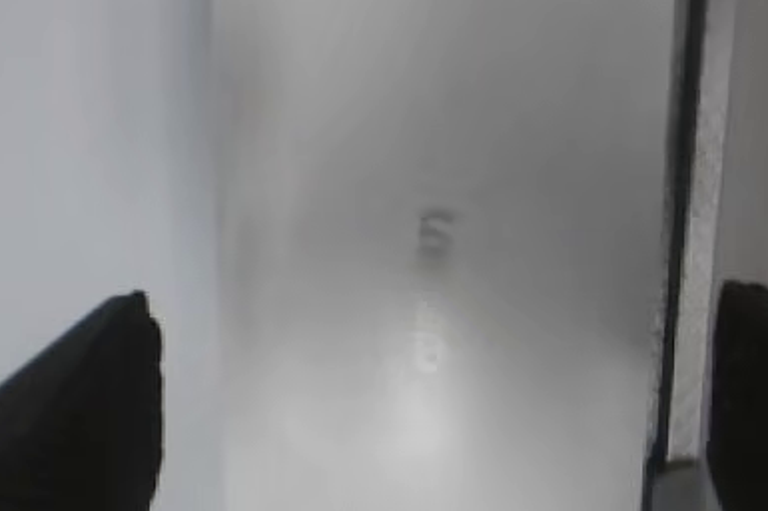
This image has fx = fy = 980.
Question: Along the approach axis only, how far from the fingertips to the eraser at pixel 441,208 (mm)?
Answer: That'd be 24 millimeters.

